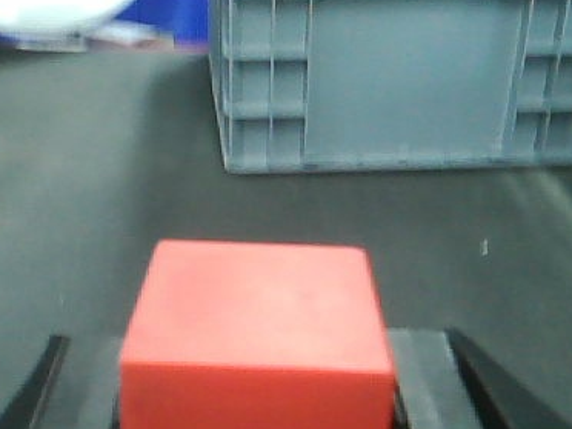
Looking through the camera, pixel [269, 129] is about 0.810 m away.
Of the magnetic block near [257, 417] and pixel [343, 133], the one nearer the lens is the magnetic block near [257, 417].
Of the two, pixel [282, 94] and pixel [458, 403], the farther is pixel [282, 94].
